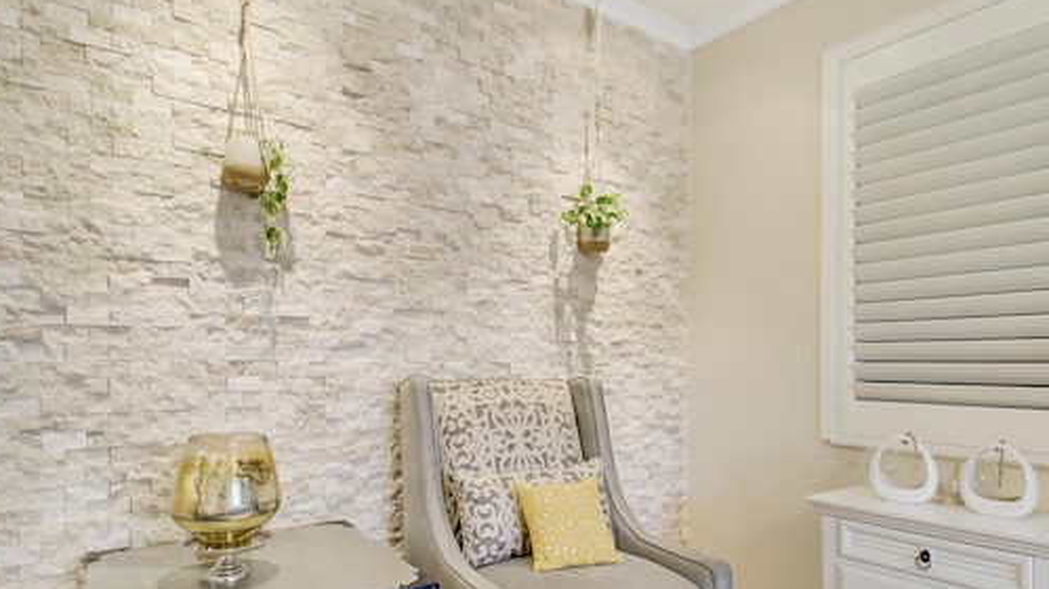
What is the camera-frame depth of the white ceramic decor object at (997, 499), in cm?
196.4
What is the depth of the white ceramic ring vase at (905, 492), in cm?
212.9
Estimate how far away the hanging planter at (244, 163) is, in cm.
177.9
